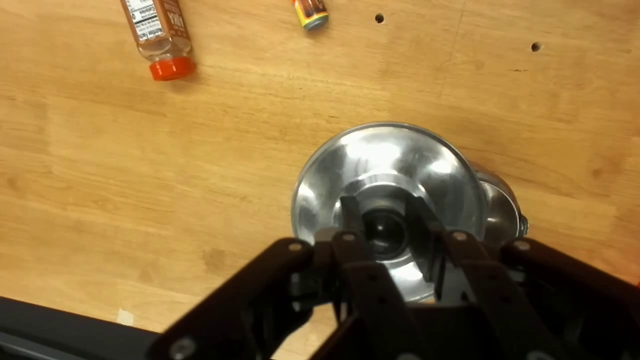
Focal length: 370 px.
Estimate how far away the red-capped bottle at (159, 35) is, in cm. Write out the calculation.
Actual size ~ 5.4 cm
Opposite edges: (136, 44), (186, 27)
Apparent size = sqrt((186 - 136)**2 + (44 - 27)**2) = 53 px
Depth = focal length * actual size / apparent size = 370 * 5.4 / 53 = 37.7 cm
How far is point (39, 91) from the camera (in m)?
0.44
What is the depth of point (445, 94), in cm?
39.1
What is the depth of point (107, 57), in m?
0.42
